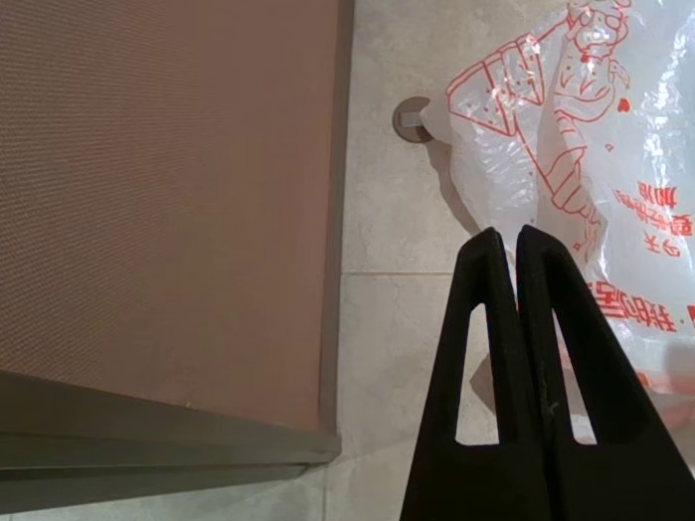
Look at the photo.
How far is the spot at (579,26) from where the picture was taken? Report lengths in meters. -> 0.602 m
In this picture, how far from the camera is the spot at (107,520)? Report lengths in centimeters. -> 66.5 cm
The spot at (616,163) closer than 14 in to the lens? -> Nope
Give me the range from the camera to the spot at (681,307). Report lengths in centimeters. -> 52.5 cm
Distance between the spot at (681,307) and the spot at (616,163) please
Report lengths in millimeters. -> 152 mm
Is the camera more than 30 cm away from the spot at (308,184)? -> Yep
